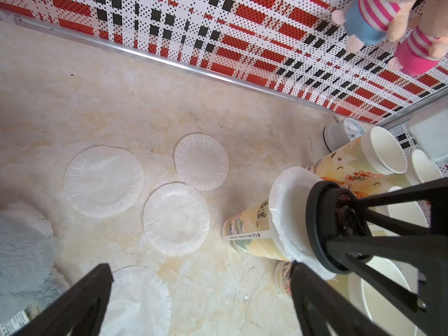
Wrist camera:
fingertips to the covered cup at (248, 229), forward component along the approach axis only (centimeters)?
14.0 centimeters.
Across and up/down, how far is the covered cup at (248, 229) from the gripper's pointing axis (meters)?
0.069 meters right, 0.109 meters down.
